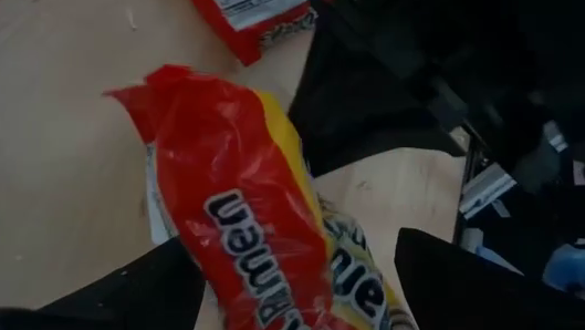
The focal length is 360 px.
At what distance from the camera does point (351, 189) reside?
0.704ft

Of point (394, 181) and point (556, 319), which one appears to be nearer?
point (556, 319)

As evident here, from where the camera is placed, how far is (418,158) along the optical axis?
277mm

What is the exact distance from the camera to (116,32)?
0.415ft

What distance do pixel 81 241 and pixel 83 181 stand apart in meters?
0.02

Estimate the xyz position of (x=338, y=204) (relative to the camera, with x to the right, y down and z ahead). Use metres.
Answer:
(0.026, 0.022, 0.204)

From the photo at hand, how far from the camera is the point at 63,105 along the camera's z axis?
0.11 meters

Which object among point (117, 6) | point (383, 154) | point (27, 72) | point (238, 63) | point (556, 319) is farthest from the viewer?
point (383, 154)

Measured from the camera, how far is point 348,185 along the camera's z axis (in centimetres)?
21.3

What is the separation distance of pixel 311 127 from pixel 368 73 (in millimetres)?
31

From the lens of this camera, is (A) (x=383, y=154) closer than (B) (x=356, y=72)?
No

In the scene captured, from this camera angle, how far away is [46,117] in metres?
0.11

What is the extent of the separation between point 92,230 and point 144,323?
0.07 meters

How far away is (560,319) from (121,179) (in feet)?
0.40

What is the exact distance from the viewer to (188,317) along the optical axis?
8.7 cm

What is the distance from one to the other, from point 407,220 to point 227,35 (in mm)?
177

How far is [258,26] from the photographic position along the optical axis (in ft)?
0.55

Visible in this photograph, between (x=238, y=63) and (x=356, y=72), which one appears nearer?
(x=356, y=72)

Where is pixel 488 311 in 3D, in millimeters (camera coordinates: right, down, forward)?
(37, 28, 69)

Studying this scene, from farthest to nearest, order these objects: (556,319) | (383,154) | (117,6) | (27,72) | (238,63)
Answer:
(383,154) > (238,63) > (117,6) > (27,72) > (556,319)

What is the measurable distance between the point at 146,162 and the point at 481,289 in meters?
0.11

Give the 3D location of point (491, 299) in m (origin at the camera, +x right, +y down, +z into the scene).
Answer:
(0.037, 0.025, 0.068)

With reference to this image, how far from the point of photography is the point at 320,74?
136 mm
